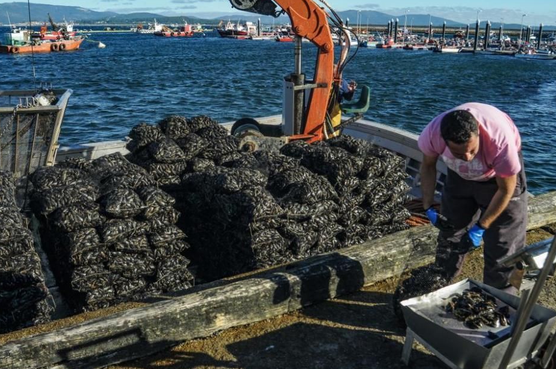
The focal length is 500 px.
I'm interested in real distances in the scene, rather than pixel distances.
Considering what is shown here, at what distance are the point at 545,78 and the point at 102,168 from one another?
53.6 meters

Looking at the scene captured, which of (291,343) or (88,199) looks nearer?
(291,343)

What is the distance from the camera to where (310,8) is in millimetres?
8239

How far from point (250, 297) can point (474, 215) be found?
1890mm

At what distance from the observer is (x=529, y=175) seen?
17.2 metres

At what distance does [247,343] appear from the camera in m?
3.67

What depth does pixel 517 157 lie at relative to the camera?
3.42 meters

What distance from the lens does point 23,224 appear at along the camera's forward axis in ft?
15.1

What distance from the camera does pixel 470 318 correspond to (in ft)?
10.9

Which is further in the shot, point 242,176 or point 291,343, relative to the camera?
point 242,176

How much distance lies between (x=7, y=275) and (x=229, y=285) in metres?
1.89

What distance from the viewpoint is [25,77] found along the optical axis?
41443 mm

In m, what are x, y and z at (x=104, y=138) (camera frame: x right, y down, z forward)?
(-6.17, -1.63, 17.82)

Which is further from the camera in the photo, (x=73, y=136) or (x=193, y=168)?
(x=73, y=136)

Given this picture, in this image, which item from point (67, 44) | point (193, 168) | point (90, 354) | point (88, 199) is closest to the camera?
point (90, 354)

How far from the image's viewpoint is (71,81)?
38022 millimetres

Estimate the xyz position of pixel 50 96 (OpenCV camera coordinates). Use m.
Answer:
(-3.64, -1.40, 8.00)

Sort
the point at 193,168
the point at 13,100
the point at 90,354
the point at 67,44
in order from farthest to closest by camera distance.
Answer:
the point at 67,44 → the point at 13,100 → the point at 193,168 → the point at 90,354

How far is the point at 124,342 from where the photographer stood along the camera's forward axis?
3406 mm

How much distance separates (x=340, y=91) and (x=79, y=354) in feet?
22.7

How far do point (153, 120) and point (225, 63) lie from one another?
1430 inches

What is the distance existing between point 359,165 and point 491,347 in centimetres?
296

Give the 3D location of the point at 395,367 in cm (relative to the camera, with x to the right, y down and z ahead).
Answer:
(80, 126, 343)
